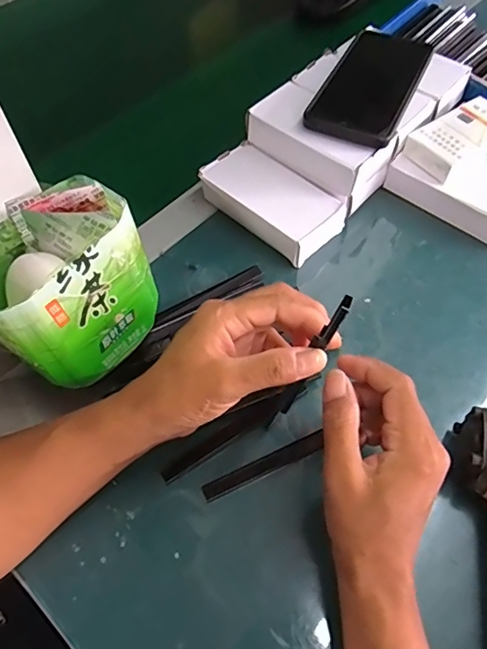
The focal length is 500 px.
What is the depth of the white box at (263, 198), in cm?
45.4
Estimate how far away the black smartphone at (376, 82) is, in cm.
45.4
